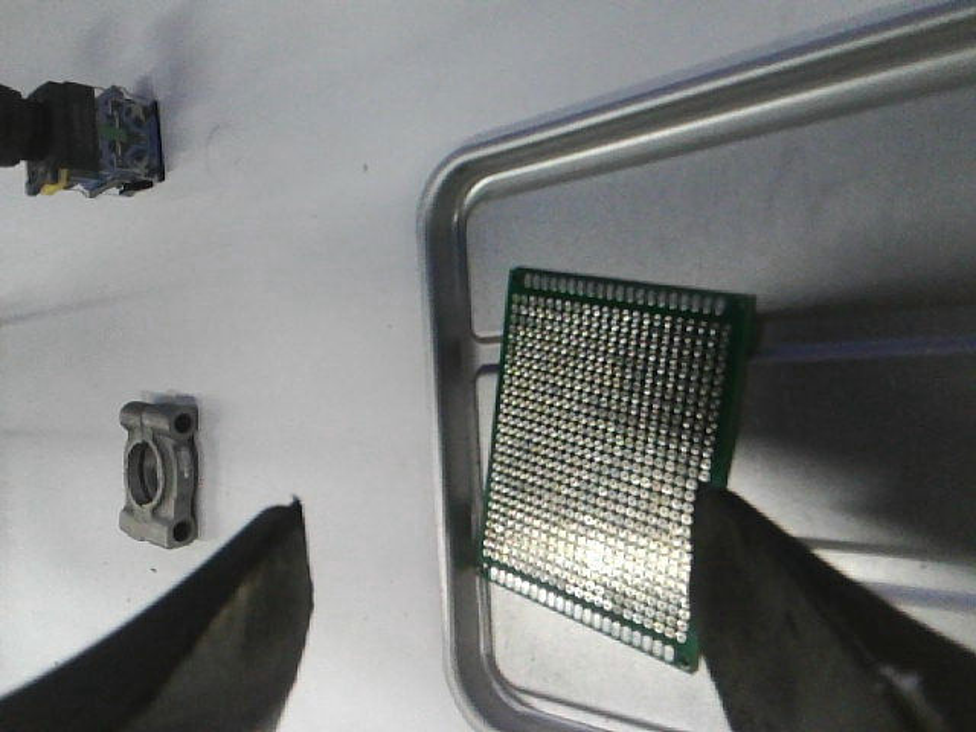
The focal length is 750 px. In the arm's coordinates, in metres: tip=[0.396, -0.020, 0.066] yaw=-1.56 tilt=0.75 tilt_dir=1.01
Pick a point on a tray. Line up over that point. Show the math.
Tray: pixel (801, 179)
Where the gripper would land: (665, 498)
Offset right in the picture ≈ 0.030 m
Offset up in the picture ≈ 0.064 m
Picture right, in the arm's axes = (cos(yaw), sin(yaw)) = (cos(-1.56), sin(-1.56)) = (0.011, -1.000)
Picture up, in the arm's axes = (-sin(yaw), cos(yaw)) = (1.000, 0.011)
Move = offset right × picture right + offset up × picture up = 0.030 × (0.011, -1.000) + 0.064 × (1.000, 0.011) = (0.064, -0.029) m
Goal = tip + move = (0.396, -0.020) + (0.064, -0.029) = (0.460, -0.049) m
Length of the move = √(0.064² + (-0.029)²) = 0.070 m
Lined up already (within 0.02 m)? 0.070 ≥ 0.02, so no
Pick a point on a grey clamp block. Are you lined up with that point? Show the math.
Grey clamp block: pixel (160, 449)
Where the gripper would land: (665, 498)
Offset right in the picture ≈ -0.199 m
Offset up in the picture ≈ 0.001 m
Picture right, in the arm's axes = (cos(yaw), sin(yaw)) = (cos(-1.56), sin(-1.56)) = (0.011, -1.000)
Picture up, in the arm's axes = (-sin(yaw), cos(yaw)) = (1.000, 0.011)
Move = offset right × picture right + offset up × picture up = -0.199 × (0.011, -1.000) + 0.001 × (1.000, 0.011) = (-0.001, 0.199) m
Goal = tip + move = (0.396, -0.020) + (-0.001, 0.199) = (0.395, 0.179) m
Length of the move = √((-0.001)² + 0.199²) = 0.199 m
Lined up (within 0.02 m)? 0.199 ≥ 0.02, so no
